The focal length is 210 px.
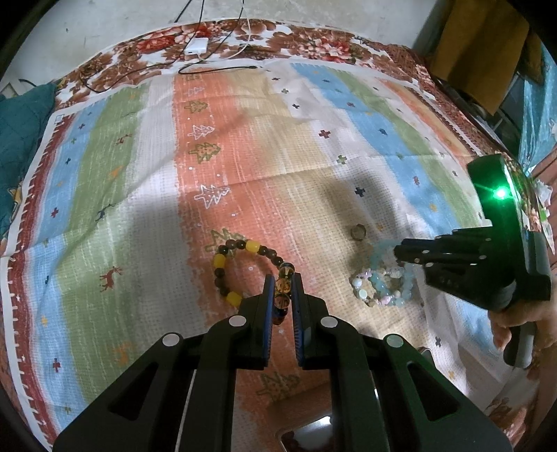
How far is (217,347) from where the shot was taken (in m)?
0.06

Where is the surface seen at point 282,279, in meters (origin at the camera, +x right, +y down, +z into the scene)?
(0.000, 0.030, 0.128)

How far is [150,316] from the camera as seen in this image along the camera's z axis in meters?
0.17

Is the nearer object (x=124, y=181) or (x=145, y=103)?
(x=124, y=181)

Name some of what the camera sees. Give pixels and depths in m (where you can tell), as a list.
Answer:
- yellow-and-brown bracelet (244, 268)
- pale blue bracelet (379, 282)
- striped cloth (244, 156): 0.273 m
- ring (358, 232)

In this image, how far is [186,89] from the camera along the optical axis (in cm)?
33.4

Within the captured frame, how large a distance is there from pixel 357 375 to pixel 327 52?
86.2 cm

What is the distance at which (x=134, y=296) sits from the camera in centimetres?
17.1

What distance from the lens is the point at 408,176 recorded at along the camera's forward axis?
0.32 m

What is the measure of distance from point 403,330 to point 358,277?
3.41 inches

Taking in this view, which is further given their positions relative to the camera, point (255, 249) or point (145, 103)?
point (145, 103)

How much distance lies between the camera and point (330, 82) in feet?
1.47

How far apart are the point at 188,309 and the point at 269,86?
441 mm

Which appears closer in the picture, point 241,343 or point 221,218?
point 241,343

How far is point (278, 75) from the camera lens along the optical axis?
417mm

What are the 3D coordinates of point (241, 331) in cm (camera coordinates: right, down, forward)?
(-1.5, 3.8, 7.3)

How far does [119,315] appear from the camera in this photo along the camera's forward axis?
0.16 meters

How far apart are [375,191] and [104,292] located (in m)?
0.37
